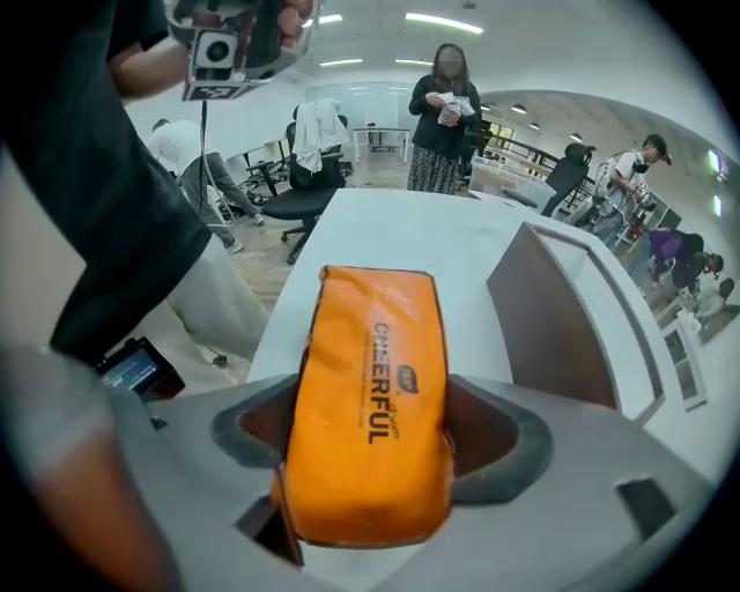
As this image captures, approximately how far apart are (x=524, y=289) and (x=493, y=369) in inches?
3.38

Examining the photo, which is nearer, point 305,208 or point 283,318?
point 283,318

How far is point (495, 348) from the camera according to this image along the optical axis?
0.157 m

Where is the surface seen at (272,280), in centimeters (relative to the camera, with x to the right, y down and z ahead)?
(-78.3, -9.1, 127.3)

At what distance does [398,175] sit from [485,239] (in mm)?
3393

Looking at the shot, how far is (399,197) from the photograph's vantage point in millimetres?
381

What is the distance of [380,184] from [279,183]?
2069 millimetres

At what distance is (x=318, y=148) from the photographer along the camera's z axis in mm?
1095

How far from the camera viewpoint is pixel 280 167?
3.077 metres

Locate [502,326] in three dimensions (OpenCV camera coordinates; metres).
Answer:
(0.150, 0.040, 0.169)

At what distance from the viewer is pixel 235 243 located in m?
1.548

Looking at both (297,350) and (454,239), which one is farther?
(454,239)

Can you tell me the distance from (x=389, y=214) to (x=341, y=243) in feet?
0.418

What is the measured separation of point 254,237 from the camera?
1669 millimetres

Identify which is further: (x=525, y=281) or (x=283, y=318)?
(x=283, y=318)

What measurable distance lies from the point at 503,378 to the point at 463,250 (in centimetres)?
19.8

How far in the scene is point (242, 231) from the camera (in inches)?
69.90

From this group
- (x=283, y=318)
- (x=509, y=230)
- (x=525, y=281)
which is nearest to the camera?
(x=525, y=281)

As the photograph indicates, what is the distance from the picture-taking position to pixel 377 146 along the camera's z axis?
4.512 metres

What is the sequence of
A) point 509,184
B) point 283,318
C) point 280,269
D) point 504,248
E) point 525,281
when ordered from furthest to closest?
point 280,269
point 509,184
point 504,248
point 283,318
point 525,281

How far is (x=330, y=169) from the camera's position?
3.645 feet

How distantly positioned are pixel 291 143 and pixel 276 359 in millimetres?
1705

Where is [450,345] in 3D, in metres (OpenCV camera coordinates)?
(0.081, 0.054, 0.163)
